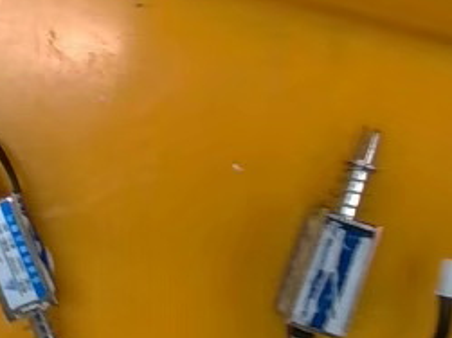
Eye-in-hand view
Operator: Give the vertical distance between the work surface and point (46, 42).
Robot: Its height is 0.0 cm.
